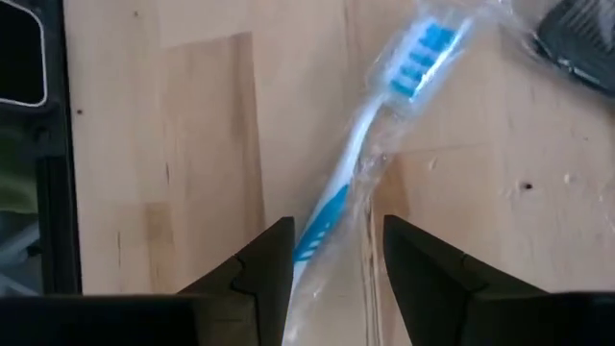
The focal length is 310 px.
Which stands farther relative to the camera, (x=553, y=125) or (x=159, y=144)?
(x=159, y=144)

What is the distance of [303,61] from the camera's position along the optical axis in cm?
12.7

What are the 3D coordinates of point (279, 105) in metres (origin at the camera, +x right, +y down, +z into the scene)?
(-0.014, -0.028, 0.129)

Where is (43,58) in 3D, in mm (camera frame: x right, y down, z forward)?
(-121, -51, 138)

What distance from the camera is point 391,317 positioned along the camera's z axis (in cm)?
12.0

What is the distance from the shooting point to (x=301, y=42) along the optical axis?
0.127 m

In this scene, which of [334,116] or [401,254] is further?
[334,116]

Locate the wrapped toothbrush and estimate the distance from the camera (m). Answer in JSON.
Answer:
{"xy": [385, 144], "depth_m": 0.120}

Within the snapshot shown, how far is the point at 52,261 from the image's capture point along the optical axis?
0.149 m

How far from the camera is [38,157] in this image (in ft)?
0.482

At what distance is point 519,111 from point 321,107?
0.238 feet

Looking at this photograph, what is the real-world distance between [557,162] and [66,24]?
222 mm

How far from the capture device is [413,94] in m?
0.118

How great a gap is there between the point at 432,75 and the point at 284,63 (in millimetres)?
59

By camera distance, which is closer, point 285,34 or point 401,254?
point 401,254

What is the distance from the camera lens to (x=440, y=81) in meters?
0.117

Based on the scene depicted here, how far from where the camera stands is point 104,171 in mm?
146

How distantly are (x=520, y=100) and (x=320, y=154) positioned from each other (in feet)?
0.248
